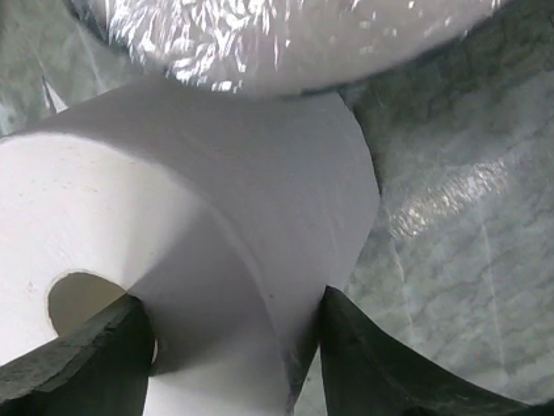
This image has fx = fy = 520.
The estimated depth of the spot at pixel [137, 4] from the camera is 3.5 in.
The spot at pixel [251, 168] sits 5.0 in from the camera.
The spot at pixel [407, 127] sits 7.5 in from the camera.
